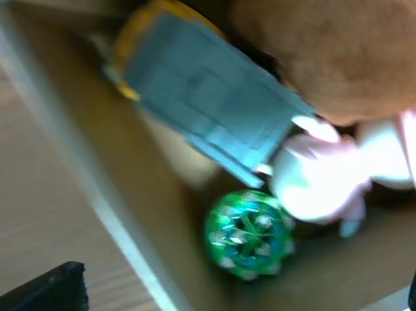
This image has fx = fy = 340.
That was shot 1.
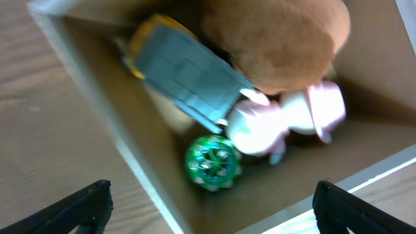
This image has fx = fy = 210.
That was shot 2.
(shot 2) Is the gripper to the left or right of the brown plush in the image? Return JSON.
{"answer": "left"}
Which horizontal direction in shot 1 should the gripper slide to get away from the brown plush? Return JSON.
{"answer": "left"}
